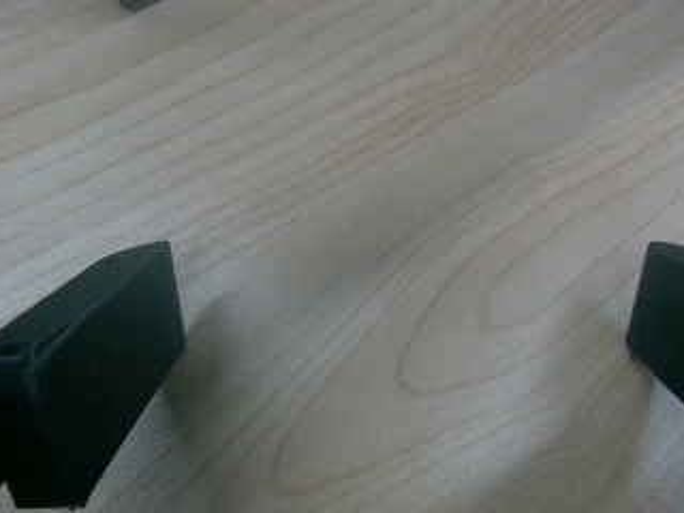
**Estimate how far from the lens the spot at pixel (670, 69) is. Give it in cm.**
12.5 centimetres

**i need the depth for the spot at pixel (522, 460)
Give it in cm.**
8.6 centimetres

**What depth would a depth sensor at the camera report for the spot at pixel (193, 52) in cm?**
13.5 centimetres

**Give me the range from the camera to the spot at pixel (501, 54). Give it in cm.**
13.0 centimetres

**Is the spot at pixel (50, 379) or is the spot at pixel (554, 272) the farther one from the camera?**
the spot at pixel (554, 272)

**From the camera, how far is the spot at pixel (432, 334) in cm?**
9.7 centimetres

